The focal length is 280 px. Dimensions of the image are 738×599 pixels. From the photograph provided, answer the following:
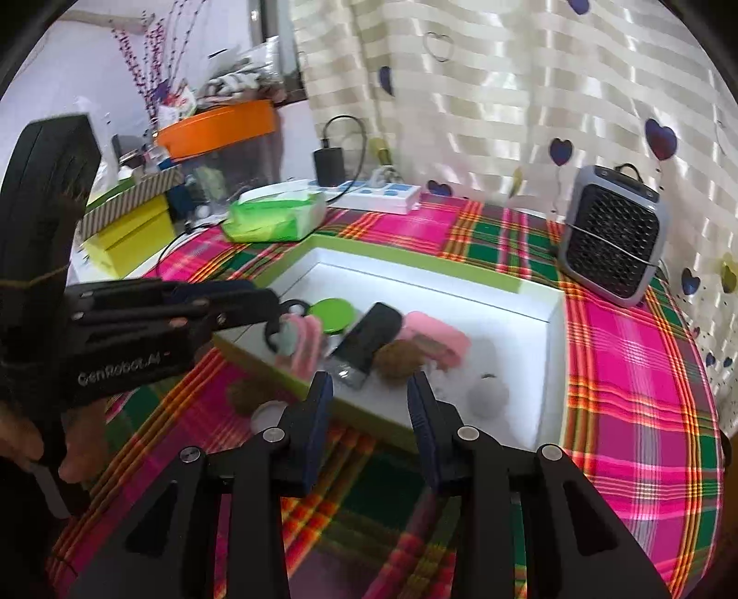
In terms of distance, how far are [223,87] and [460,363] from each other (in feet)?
1.862

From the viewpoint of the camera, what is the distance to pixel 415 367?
16.8 cm

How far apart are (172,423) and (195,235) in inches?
14.56

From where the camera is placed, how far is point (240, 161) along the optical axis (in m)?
0.487

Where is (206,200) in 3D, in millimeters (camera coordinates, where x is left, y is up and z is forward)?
(334, 226, 489)

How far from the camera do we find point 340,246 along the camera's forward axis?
0.895 feet

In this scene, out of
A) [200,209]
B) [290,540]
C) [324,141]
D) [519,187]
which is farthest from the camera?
[200,209]

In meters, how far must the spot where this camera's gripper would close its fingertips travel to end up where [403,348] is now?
0.052

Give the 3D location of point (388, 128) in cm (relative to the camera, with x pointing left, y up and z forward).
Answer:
(-3.5, 31.1, 41.7)

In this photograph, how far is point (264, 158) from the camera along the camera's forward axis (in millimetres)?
538

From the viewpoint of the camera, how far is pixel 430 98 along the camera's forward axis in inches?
13.26

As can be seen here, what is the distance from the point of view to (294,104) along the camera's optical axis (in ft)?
1.546

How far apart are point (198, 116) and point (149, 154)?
0.766 ft

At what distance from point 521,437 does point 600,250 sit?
0.687ft

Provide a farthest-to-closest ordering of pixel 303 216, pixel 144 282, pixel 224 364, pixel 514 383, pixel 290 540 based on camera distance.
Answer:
pixel 303 216
pixel 224 364
pixel 514 383
pixel 144 282
pixel 290 540

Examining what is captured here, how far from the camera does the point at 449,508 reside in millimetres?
118

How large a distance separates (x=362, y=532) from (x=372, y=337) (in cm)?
12.3

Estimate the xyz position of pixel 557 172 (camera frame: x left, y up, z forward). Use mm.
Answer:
(-285, 206, 319)

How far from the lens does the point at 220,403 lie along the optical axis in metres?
0.176

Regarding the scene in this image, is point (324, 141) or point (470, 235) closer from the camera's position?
point (470, 235)

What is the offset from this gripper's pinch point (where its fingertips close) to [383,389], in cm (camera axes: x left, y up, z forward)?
(-1.0, -1.6, 5.1)

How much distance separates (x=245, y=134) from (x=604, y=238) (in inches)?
23.23

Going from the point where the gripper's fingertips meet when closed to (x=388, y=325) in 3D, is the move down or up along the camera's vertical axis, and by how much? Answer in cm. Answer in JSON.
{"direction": "up", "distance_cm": 2.5}

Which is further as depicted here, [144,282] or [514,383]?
[514,383]

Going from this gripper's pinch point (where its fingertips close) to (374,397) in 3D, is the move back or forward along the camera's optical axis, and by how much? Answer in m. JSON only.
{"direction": "forward", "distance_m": 0.047}

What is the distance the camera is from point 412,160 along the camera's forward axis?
0.434 meters
